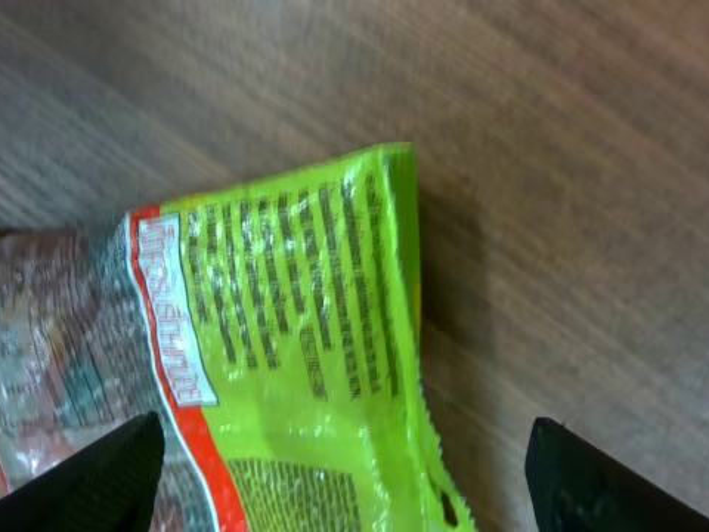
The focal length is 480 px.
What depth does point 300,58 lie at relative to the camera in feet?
0.388

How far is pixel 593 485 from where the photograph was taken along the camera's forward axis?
0.070 meters

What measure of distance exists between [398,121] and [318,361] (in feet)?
0.199

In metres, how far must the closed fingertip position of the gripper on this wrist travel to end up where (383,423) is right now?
0.023

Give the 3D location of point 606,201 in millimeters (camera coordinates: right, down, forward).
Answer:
(58, -15, 111)

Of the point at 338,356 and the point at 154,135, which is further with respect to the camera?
the point at 154,135

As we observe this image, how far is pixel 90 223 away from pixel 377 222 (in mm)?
98

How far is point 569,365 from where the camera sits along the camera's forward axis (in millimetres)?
123

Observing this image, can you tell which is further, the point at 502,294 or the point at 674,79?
the point at 502,294

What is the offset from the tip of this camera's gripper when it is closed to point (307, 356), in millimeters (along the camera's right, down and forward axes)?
(-9, -13, 18)

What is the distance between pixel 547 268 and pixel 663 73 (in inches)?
1.89

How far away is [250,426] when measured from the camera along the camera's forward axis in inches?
4.86

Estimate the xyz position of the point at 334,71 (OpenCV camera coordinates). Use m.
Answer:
(-0.005, -0.048, 0.117)

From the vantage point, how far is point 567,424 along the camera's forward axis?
0.128 m

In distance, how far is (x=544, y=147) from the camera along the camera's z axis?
0.111 meters

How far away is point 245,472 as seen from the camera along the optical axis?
0.131 meters

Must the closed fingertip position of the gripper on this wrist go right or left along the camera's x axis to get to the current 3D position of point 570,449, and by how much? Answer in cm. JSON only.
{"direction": "right", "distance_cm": 3.7}

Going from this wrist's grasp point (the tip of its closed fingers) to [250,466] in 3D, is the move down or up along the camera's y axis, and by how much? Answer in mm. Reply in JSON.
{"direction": "down", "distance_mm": 20}

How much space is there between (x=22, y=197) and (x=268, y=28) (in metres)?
0.098

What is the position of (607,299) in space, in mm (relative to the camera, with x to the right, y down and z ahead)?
(61, 8, 117)

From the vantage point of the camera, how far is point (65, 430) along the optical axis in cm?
13.7

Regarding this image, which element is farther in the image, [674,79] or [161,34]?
[161,34]

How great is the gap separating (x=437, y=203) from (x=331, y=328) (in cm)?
4.1

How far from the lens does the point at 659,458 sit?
0.124 meters

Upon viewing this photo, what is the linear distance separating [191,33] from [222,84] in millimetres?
15
